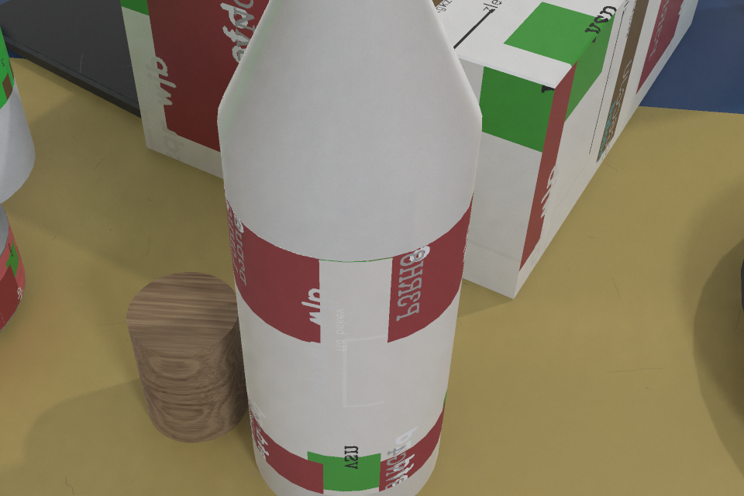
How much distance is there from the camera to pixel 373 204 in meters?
0.194

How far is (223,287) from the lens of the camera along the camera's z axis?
293mm

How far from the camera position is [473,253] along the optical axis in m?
0.352

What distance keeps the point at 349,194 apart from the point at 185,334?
108mm

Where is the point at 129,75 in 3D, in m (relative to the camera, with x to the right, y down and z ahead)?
(-0.122, -0.087, 0.452)

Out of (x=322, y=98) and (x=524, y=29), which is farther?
(x=524, y=29)

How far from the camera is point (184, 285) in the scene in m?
0.293

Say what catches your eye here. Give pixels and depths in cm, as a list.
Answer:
- cylinder (189, 356): 27.4 cm

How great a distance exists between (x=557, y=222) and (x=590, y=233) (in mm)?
18

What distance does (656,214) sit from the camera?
0.397 m

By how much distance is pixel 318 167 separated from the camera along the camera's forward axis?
0.191 meters

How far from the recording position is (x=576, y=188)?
388 millimetres

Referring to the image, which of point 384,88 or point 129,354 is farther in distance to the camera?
point 129,354

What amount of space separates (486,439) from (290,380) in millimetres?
96

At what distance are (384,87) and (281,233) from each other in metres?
0.042

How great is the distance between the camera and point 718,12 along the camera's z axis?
534mm

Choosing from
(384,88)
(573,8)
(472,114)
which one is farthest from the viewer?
(573,8)

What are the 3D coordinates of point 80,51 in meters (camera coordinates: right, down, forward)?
(-0.151, -0.102, 0.467)
